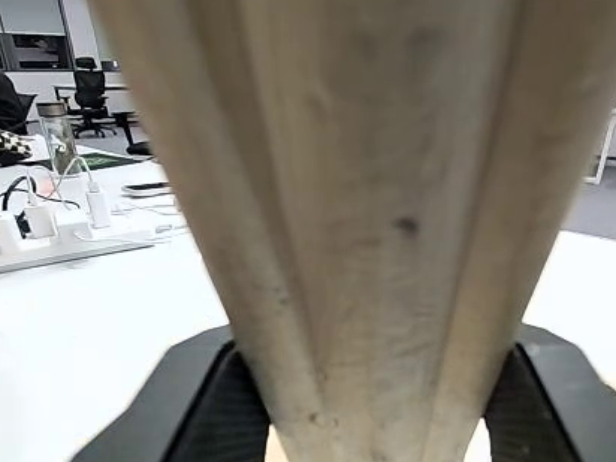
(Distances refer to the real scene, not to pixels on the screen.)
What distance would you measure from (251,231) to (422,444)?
54 mm

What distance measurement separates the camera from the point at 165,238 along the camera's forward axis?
2.662ft

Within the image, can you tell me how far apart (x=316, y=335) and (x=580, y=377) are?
0.129 ft

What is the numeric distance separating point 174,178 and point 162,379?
1.29 inches

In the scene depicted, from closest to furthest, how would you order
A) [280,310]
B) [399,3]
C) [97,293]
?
[399,3], [280,310], [97,293]

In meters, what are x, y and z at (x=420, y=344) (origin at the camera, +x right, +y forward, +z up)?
(0.016, 0.062, -0.016)

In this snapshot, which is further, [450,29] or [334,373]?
[334,373]

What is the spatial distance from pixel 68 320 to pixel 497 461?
56.5 cm

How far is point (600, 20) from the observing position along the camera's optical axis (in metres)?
0.039

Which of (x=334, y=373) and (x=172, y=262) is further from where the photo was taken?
(x=172, y=262)

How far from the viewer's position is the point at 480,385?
0.230ft

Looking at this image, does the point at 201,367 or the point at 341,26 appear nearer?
the point at 341,26

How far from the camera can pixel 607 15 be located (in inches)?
1.51

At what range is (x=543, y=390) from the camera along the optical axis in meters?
0.058

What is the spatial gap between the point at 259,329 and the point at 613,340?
1.667 feet

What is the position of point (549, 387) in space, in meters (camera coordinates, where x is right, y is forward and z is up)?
(0.034, 0.058, -0.022)

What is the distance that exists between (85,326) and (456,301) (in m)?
0.550

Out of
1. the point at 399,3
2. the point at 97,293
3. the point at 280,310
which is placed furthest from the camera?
the point at 97,293

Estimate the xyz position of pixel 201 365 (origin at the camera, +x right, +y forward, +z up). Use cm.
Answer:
(-1.6, 7.1, -2.1)

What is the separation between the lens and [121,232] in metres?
0.767

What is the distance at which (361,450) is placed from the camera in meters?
0.079

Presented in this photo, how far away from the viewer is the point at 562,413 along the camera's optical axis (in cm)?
5.4

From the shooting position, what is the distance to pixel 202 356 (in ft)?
0.240
